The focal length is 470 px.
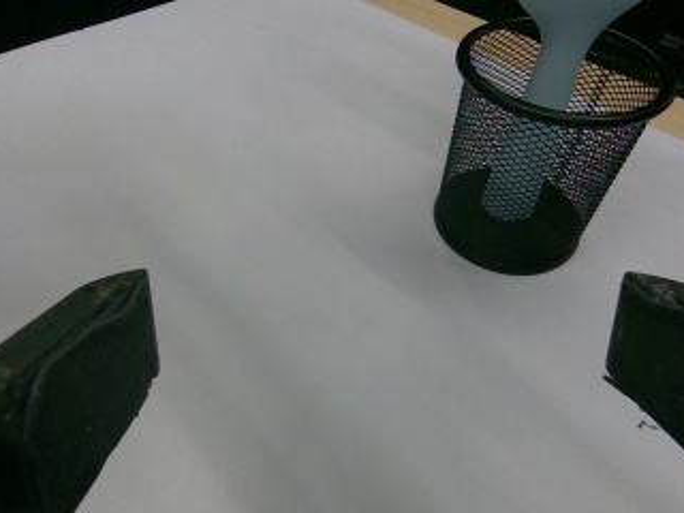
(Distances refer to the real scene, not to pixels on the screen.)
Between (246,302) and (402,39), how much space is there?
0.306 metres

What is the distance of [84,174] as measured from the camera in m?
0.301

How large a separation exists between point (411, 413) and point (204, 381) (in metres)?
0.093

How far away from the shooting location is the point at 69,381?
0.060 meters

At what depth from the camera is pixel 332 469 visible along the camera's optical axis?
18.5 cm

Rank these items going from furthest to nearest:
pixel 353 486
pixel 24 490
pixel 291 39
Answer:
1. pixel 291 39
2. pixel 353 486
3. pixel 24 490

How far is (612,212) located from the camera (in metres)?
0.278

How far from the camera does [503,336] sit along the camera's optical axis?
0.224 meters

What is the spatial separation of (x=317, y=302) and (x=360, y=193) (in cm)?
8.5

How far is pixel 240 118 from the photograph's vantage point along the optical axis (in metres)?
0.341

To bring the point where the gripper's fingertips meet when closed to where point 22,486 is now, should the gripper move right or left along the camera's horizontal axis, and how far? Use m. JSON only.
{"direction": "left", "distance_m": 0.046}

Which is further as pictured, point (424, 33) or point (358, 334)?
point (424, 33)

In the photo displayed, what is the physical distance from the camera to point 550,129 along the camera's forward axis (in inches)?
7.11

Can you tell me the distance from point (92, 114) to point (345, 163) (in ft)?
0.647

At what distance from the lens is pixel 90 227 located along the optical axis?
27.1 centimetres

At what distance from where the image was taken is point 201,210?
0.279 metres

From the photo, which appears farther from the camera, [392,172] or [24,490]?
[392,172]

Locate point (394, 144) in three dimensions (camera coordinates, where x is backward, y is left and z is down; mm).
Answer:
(-321, -36, -78)

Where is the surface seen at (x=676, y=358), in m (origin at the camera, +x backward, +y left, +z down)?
(-0.070, -0.051, 0.015)

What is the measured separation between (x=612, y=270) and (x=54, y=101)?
0.403 meters

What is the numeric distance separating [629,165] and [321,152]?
204mm

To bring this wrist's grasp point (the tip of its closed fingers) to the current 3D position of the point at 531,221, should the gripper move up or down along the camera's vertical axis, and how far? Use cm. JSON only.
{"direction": "up", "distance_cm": 2.3}

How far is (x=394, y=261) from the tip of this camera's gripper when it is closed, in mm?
143

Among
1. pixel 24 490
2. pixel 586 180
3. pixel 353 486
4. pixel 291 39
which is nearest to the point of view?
pixel 24 490

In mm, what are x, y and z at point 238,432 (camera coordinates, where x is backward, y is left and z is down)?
(-194, 43, 74)

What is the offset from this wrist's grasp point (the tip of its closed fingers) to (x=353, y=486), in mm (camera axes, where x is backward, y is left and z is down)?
(-69, 4, 83)
